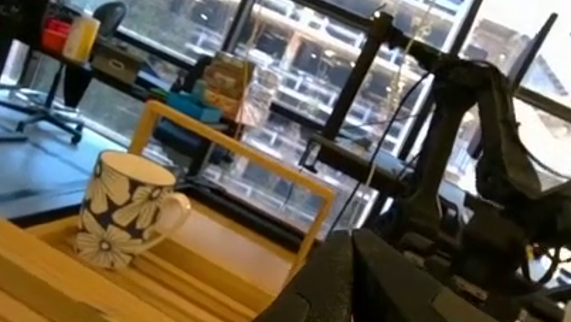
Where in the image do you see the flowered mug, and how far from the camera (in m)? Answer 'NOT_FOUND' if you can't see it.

(123, 203), 0.47 m

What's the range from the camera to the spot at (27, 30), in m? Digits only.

2.02

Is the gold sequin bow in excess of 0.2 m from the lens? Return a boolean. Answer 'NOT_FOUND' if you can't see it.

NOT_FOUND

